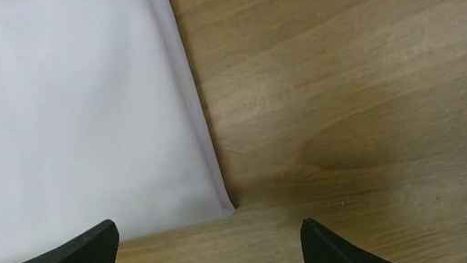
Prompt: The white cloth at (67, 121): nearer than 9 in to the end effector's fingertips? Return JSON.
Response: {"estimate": true}

